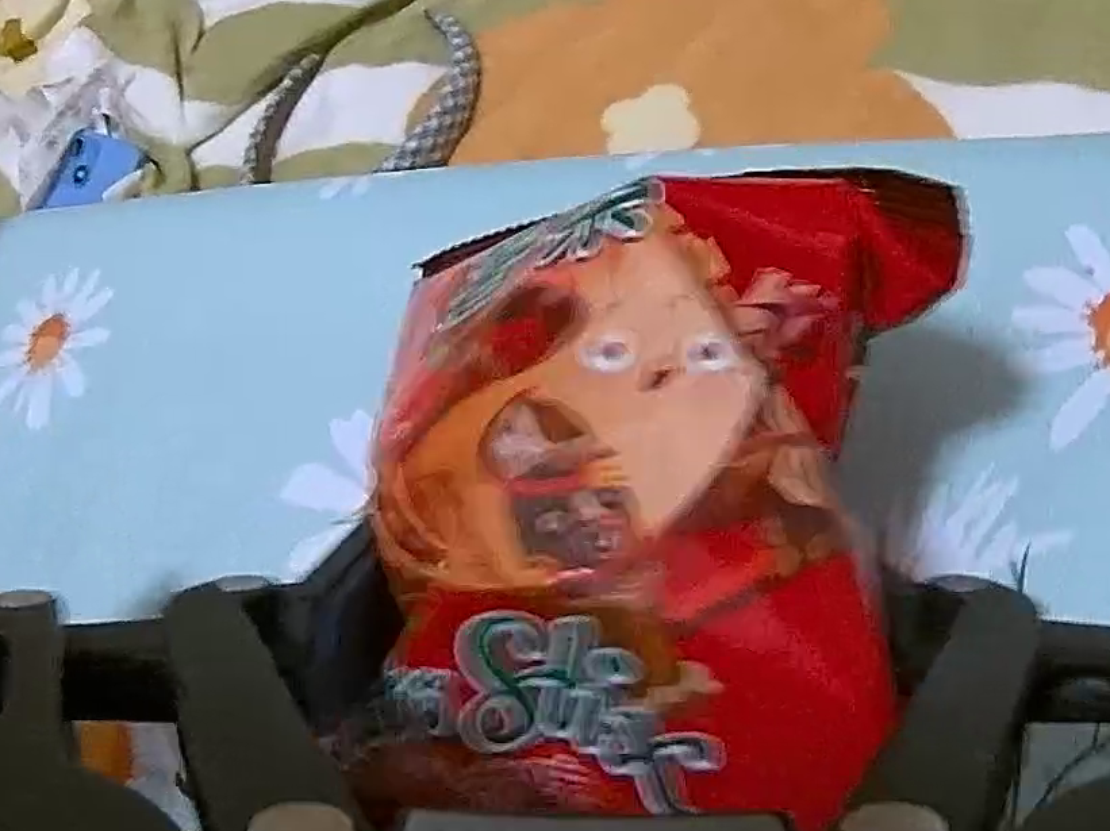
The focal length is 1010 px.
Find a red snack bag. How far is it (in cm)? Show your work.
Location: (659, 442)
Edge pixels: (370, 472), (840, 504)
Span in the image = √((840 - 370)² + (504 - 472)²) = 471 px
Real span ≈ 5.3 cm
Depth = focal length · real span / span in the image = 1010 · 5.3 / 471 = 11.4 cm
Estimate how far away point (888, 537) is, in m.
0.17
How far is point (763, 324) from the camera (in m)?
0.12
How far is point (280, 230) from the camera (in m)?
0.26
